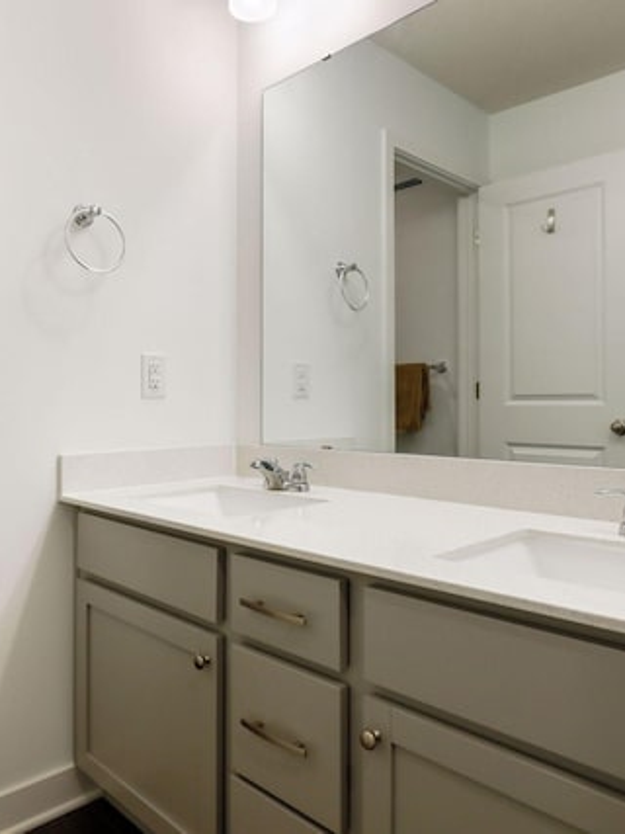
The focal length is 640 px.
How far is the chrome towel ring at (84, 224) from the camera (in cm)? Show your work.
Edges: (94, 205), (94, 274)
Physical span ≈ 17.1 cm
Span in pixels = 274 - 205 = 69 px
Distance = focal length · physical span / span in pixels = 640 · 17.1 / 69 = 158.6 cm
